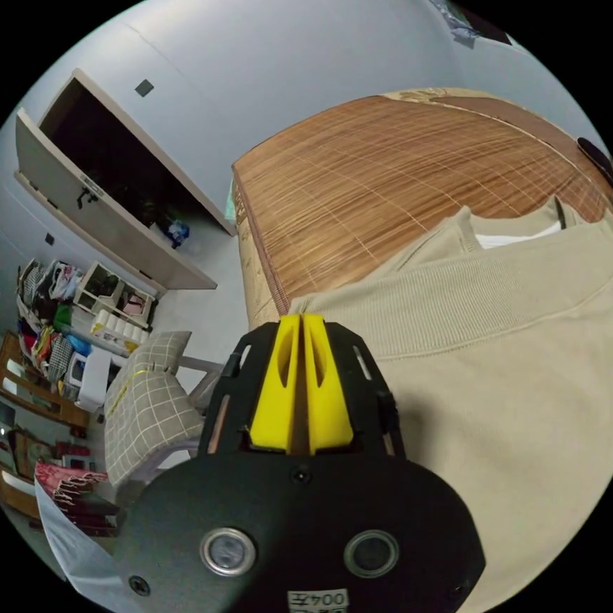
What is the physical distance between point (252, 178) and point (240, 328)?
962 millimetres

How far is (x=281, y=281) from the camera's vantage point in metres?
0.276

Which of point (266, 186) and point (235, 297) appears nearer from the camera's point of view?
point (266, 186)

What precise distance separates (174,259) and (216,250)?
0.773 meters

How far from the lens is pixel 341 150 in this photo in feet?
1.445

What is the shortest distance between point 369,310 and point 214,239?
2448 mm

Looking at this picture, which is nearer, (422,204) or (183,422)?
(422,204)

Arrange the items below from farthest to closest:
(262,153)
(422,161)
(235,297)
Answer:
(235,297)
(262,153)
(422,161)

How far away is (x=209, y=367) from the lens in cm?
76.7

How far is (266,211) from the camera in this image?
404 mm

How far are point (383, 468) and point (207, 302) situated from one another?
1793 millimetres

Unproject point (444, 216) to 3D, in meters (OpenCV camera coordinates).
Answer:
(0.188, -0.126, 0.219)

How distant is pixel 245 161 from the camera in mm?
775

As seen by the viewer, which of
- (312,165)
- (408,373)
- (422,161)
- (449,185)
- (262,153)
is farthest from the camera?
(262,153)

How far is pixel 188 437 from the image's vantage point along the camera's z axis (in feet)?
1.149

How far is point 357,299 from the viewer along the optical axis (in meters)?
0.202

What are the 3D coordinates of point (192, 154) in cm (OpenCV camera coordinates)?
(-92.6, -128.0, 121.3)

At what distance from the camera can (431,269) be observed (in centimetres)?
17.3

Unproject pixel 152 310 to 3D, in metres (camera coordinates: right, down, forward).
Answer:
(-1.937, 0.015, 2.047)

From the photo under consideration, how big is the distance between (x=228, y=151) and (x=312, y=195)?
5.194ft

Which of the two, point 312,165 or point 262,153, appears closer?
point 312,165

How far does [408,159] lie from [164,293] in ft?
8.895

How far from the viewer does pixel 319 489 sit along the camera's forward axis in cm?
3.9
